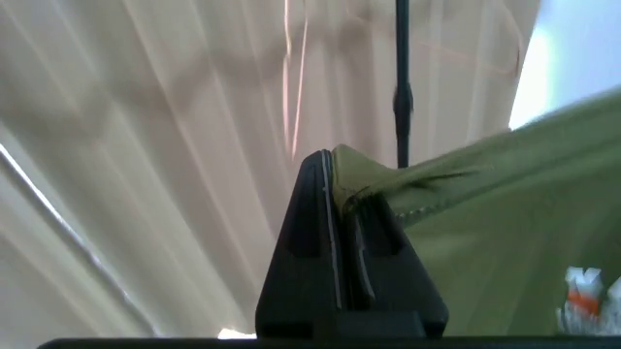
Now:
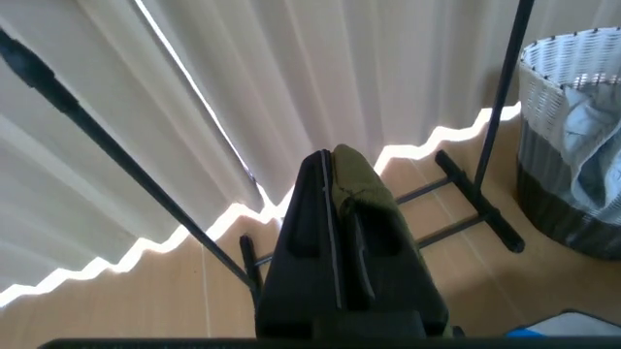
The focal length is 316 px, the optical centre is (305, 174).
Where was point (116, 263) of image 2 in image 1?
out of view
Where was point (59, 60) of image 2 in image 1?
out of view
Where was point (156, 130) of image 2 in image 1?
[41, 303]
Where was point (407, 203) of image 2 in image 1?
hidden
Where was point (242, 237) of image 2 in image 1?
out of view
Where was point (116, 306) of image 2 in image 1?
out of view
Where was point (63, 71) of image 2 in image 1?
out of view
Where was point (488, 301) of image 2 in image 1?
out of view
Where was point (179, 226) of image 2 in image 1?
out of view
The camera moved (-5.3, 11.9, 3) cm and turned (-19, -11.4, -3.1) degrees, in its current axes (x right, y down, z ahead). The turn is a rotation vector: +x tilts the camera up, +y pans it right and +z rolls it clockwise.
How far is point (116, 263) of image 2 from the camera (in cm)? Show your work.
Same point in image 1: out of view, so can't triangulate
Depth by eye ≈ 120.6 cm
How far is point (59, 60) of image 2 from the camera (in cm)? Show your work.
Same point in image 1: out of view, so can't triangulate
Depth by eye ≈ 64.3 cm
